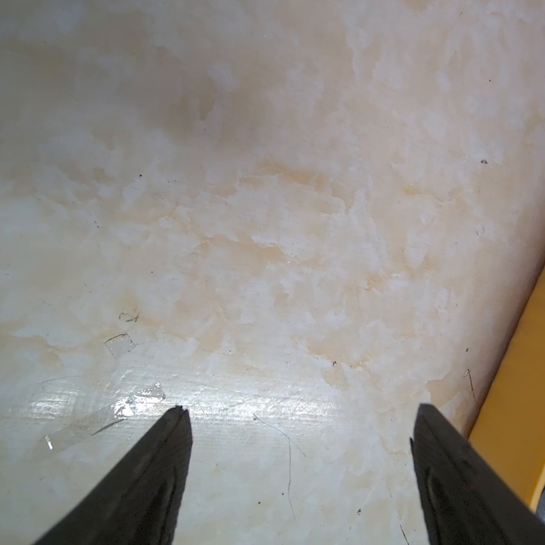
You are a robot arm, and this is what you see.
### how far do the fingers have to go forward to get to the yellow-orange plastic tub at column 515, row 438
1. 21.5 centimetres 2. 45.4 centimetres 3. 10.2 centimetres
3. 10.2 centimetres

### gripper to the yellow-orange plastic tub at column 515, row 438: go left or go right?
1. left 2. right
2. right

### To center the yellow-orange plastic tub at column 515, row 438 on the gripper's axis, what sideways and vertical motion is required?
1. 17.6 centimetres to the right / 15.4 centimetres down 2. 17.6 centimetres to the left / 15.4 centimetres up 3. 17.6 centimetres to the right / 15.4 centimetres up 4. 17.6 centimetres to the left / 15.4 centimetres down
1. 17.6 centimetres to the right / 15.4 centimetres down

